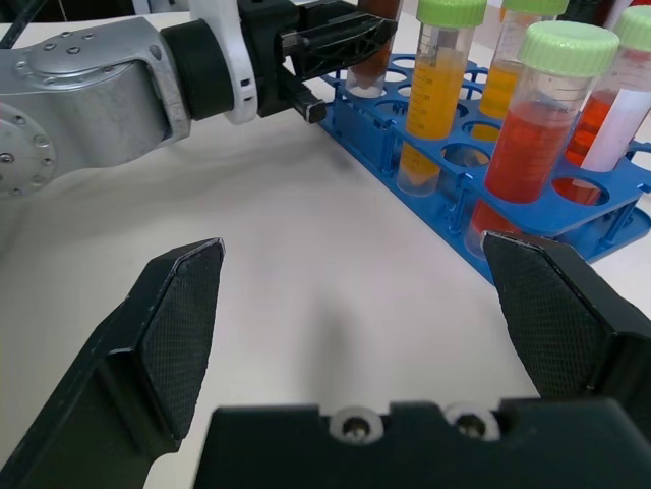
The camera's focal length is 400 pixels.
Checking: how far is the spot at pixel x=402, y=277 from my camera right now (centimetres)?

21.8

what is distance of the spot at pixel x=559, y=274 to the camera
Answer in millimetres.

73

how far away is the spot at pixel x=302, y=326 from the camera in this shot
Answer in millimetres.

190

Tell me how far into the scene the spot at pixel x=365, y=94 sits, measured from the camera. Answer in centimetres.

28.6

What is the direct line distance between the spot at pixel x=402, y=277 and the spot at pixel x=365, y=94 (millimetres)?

143

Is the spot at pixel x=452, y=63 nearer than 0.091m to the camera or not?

nope

